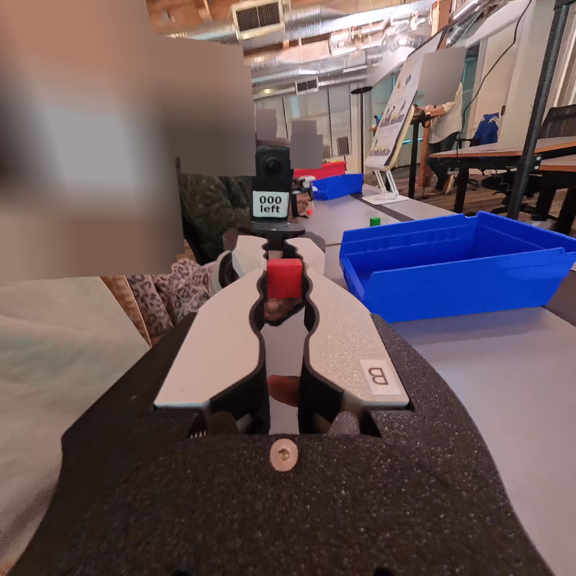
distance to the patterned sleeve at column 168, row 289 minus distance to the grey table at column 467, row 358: 0.064 m
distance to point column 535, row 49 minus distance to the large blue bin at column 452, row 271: 3.524 m
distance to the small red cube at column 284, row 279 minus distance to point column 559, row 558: -0.022 m
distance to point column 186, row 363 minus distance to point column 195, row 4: -3.403 m
